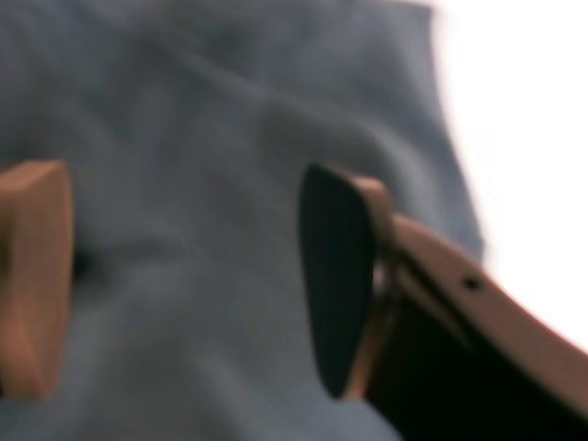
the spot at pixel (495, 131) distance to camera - 12 inches
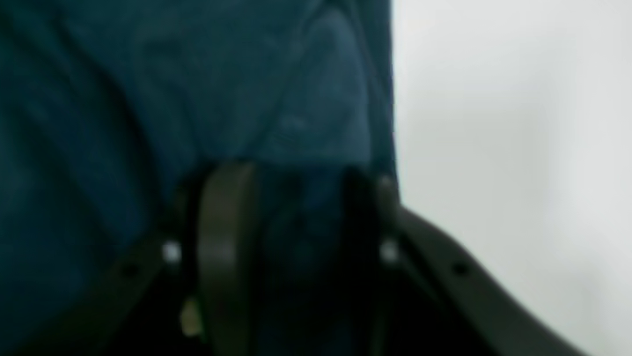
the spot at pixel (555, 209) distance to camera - 6 inches
